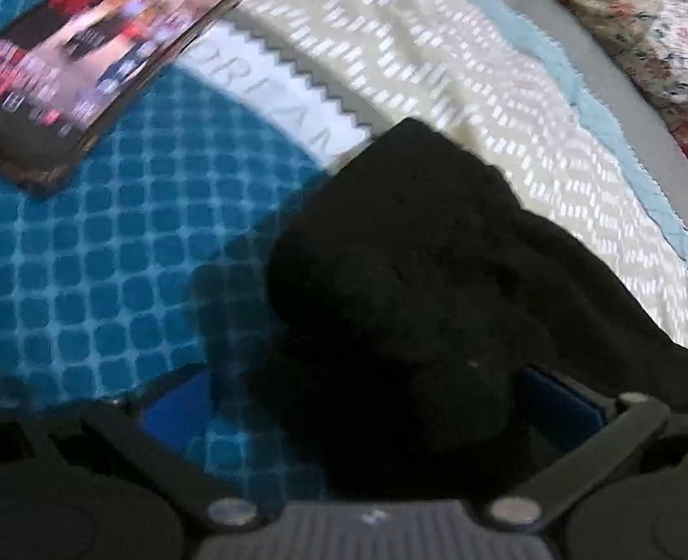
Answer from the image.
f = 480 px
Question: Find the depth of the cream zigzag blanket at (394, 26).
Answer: Approximately 0.251 metres.

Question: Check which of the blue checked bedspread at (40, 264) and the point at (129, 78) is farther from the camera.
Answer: That's the point at (129, 78).

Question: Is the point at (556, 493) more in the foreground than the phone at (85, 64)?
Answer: yes

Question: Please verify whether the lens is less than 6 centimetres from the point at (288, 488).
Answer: no

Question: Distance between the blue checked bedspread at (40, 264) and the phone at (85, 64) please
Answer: Around 0.080 metres, point to point.

